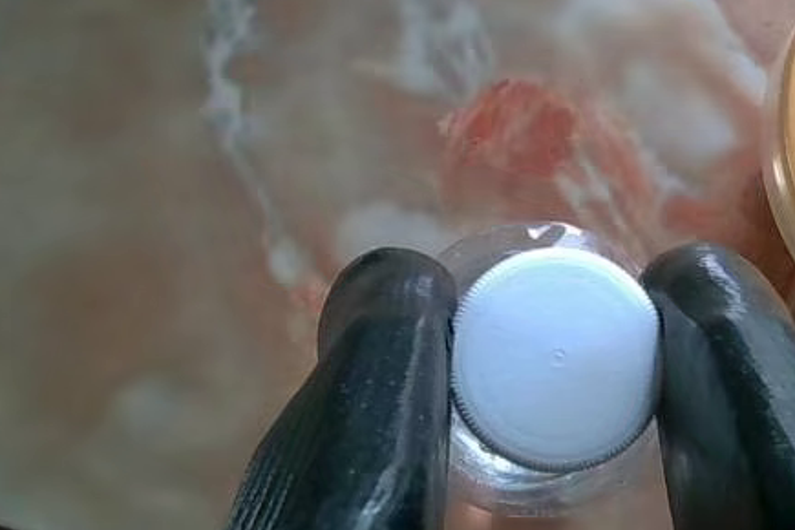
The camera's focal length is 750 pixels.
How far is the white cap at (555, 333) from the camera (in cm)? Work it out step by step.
Actual span ≈ 2.6 cm
Endpoints: (547, 468), (561, 249)
Span in pixels = sqrt((561 - 547)^2 + (468 - 249)^2) = 219 px
Distance = focal length * actual span / span in pixels = 750 * 2.6 / 219 = 8.9 cm
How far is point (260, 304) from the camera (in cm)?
22.4
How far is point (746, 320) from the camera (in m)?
0.079
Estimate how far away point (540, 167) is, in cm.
23.0
